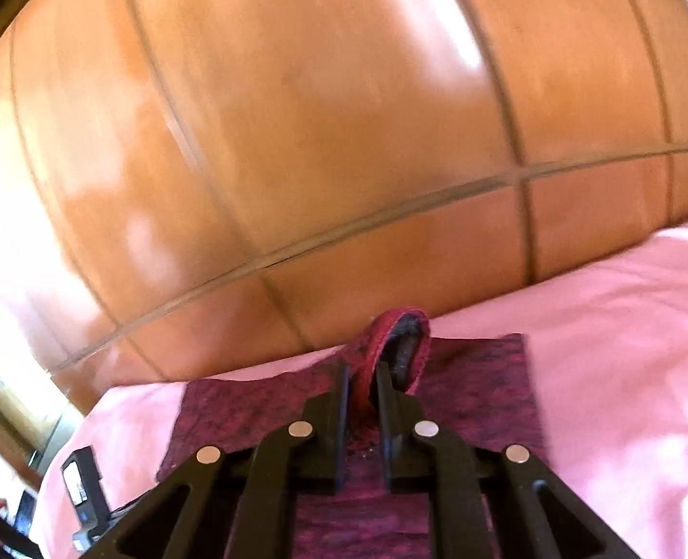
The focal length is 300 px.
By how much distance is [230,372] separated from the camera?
0.495m

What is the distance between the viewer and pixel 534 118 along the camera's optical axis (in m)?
0.255

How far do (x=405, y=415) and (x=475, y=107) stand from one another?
1.035 feet

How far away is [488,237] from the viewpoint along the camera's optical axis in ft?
1.137

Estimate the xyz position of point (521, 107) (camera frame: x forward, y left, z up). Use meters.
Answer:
(0.251, -0.196, 0.200)

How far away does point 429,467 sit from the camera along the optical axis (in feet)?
0.204

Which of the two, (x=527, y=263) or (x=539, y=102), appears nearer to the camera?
(x=539, y=102)

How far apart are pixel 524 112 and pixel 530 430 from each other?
0.327 meters

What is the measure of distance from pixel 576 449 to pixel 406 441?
0.718ft

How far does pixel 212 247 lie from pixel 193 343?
20.9cm

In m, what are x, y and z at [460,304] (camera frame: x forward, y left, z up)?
(0.406, -0.168, -0.035)

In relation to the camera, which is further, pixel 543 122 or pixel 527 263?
pixel 527 263

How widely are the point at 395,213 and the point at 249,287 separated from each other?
0.737 ft

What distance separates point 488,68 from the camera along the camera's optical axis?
0.233m

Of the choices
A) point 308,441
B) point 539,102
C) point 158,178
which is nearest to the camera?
point 308,441

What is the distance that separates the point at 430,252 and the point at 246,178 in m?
0.243

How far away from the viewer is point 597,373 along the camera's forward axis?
204 millimetres

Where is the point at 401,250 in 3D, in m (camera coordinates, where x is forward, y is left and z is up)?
(0.367, -0.071, 0.037)

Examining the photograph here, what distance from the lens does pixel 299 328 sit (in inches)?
17.64

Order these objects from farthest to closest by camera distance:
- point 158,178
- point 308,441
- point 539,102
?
1. point 158,178
2. point 539,102
3. point 308,441

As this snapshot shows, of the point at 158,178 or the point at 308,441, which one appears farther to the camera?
the point at 158,178

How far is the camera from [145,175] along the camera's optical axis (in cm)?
32.0

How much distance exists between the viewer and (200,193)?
0.336 meters
